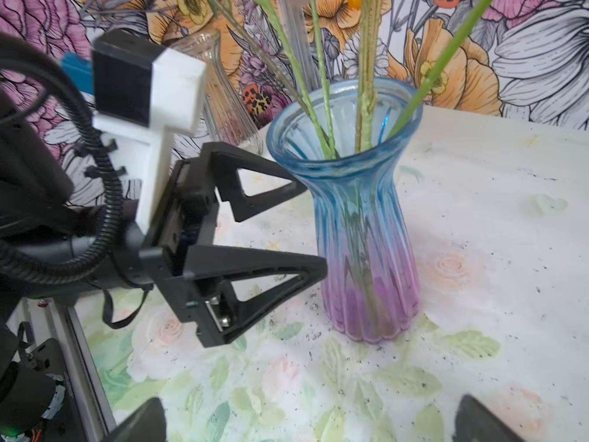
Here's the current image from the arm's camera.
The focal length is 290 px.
the vase near (371, 283) lateral side relative to the gripper: right
fingers to the vase near (371, 283) forward along the approach axis (m): 0.148
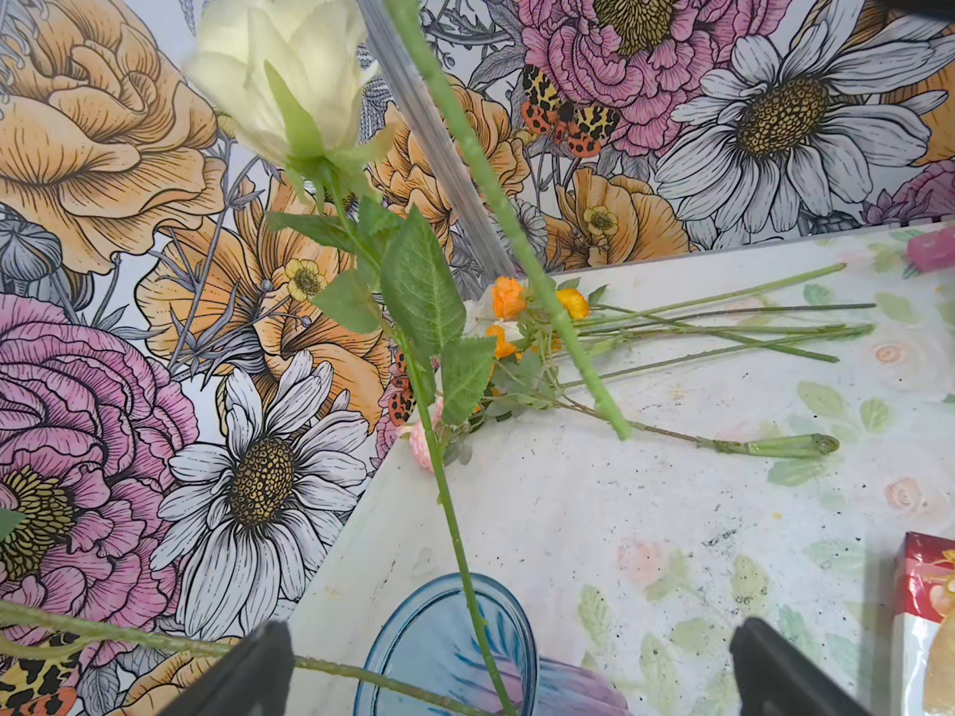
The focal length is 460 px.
the cream rose near (297, 35) lateral side relative to the gripper: left
fingers to the cream rose near (297, 35) forward along the approach axis (m): 0.166
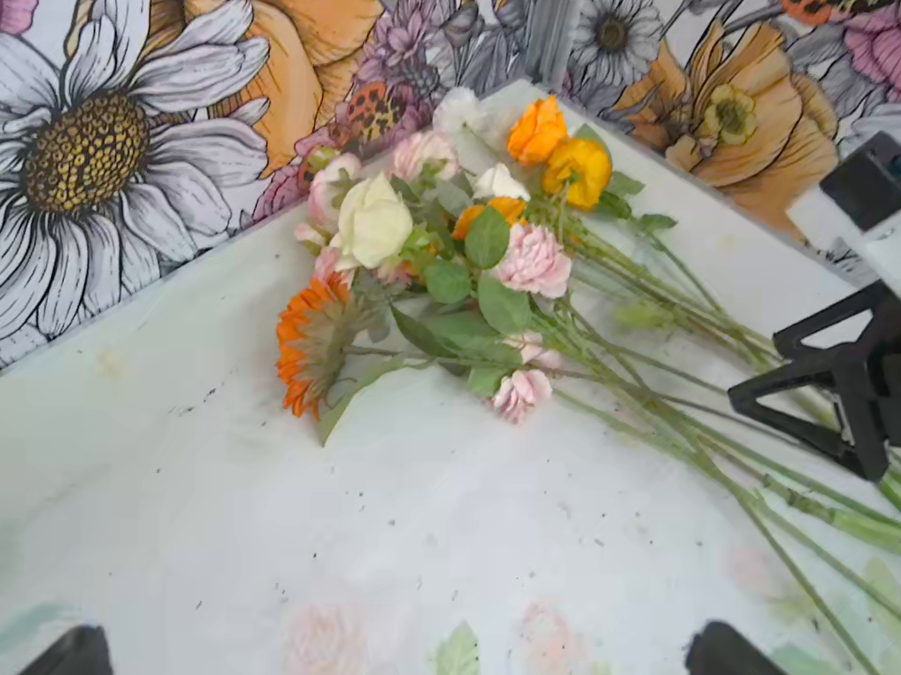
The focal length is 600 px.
the cream rose near (373, 211) lateral side relative to the gripper: left
fingers to the cream rose near (373, 211) forward along the approach axis (m): 0.387
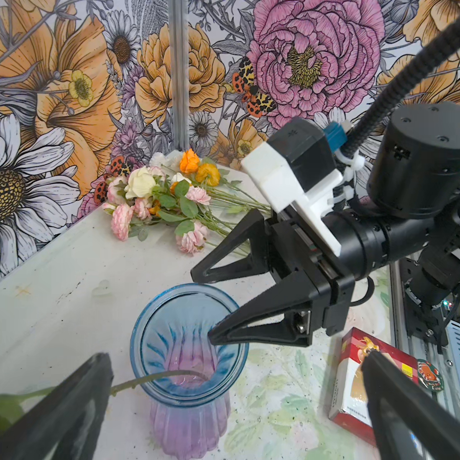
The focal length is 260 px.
the vase near (169, 342) lateral side relative to the gripper: left
fingers to the red box near (348, 413) forward along the approach axis (m): 0.142
